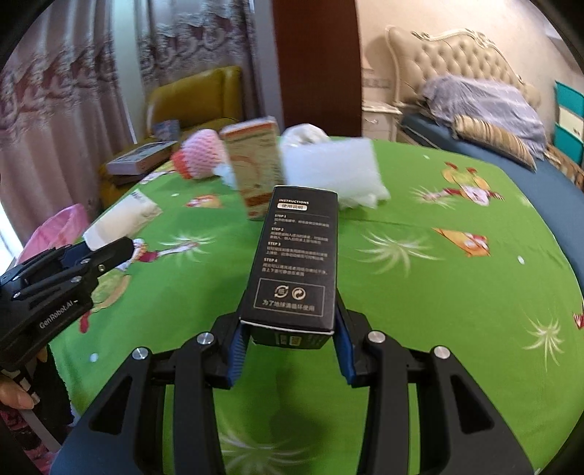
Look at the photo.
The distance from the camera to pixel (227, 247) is 217 mm.
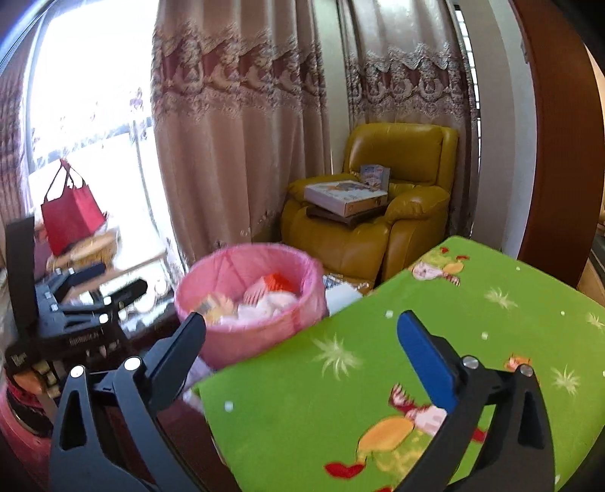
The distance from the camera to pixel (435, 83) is 1170 mm.
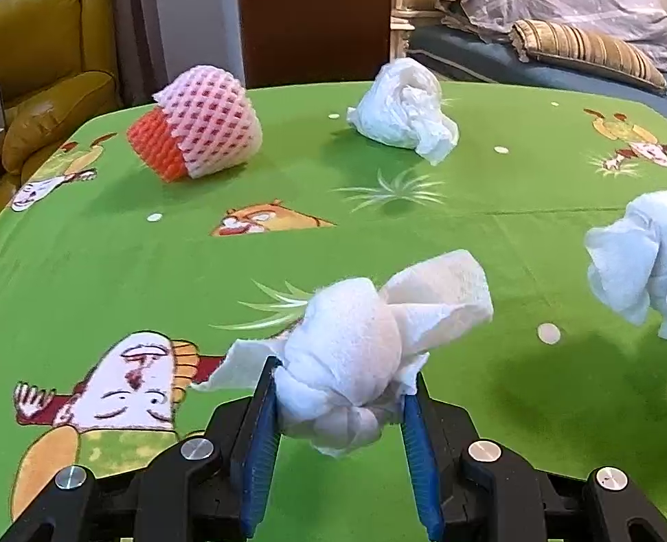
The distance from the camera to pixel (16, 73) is 1029 mm.
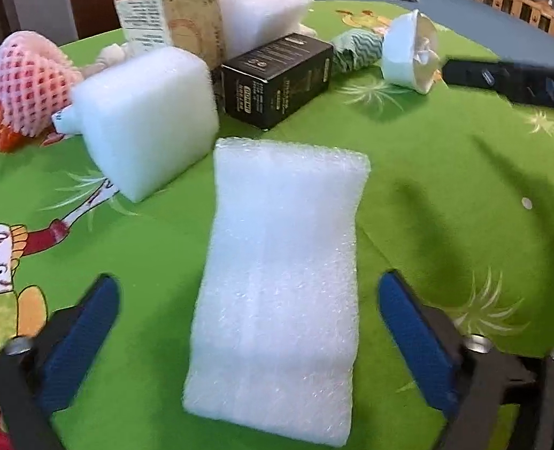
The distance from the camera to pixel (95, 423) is 98 mm.
